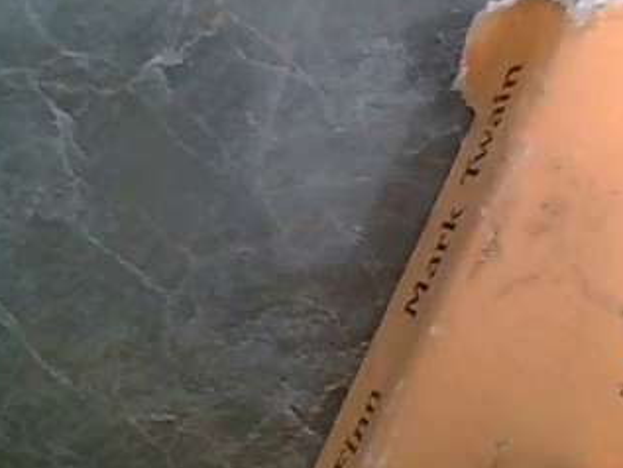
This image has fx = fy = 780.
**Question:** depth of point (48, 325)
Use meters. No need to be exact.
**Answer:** Its depth is about 0.09 meters.

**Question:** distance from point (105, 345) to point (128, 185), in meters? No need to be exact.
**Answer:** It comes to 0.02 meters.

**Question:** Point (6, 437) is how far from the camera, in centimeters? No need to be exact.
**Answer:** Roughly 9 centimeters from the viewpoint.

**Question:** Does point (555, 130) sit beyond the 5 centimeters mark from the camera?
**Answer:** yes

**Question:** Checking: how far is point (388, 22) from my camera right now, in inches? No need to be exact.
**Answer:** It's about 4 inches away.

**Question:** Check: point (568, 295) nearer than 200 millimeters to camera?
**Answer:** yes

